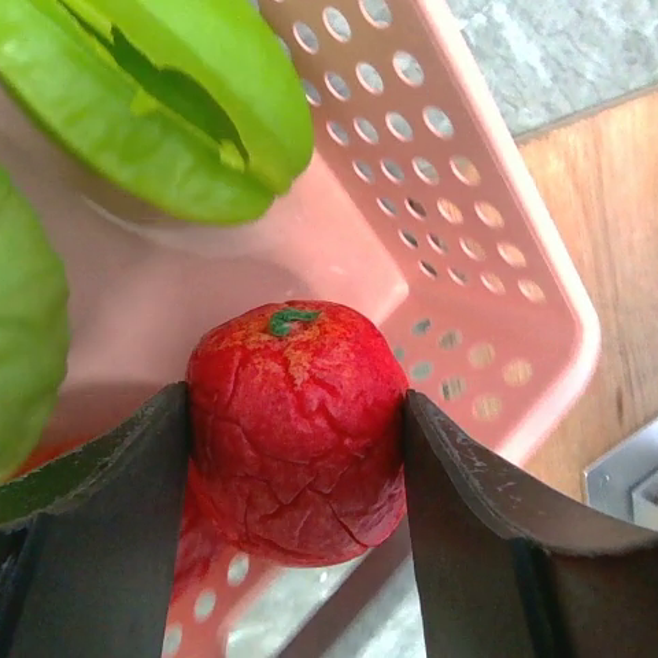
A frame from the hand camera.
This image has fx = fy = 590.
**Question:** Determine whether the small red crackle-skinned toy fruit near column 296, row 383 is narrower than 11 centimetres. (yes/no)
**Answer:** yes

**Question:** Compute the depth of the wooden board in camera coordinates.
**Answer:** about 26.9 centimetres

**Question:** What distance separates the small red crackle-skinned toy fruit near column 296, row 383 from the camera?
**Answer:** about 12.6 centimetres

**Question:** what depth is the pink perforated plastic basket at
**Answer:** about 19.9 centimetres

